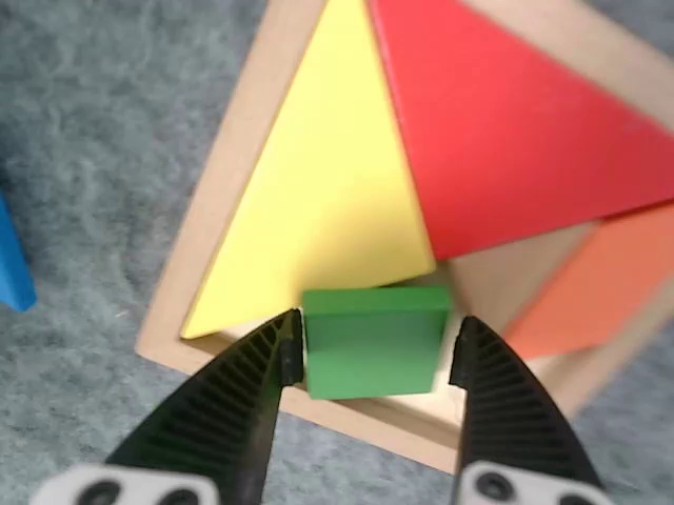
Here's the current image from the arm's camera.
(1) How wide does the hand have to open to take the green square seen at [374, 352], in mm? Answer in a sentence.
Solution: Measured across, the green square seen at [374, 352] comes to 38 mm.
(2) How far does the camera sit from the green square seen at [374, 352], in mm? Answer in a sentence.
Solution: The depth of the green square seen at [374, 352] is 130 mm.
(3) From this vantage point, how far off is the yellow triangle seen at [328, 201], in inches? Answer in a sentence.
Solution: From the lens, the yellow triangle seen at [328, 201] is about 4.6 in away.
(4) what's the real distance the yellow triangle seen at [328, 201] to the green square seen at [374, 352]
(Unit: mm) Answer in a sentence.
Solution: The vector from the yellow triangle seen at [328, 201] to the green square seen at [374, 352] has a length of 44 mm.
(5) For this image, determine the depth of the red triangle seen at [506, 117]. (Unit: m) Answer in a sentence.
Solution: The distance from the camera to the red triangle seen at [506, 117] is 0.110 m.
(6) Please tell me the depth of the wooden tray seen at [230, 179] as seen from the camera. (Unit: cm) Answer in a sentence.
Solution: In this image, the depth of the wooden tray seen at [230, 179] is roughly 11.4 cm.
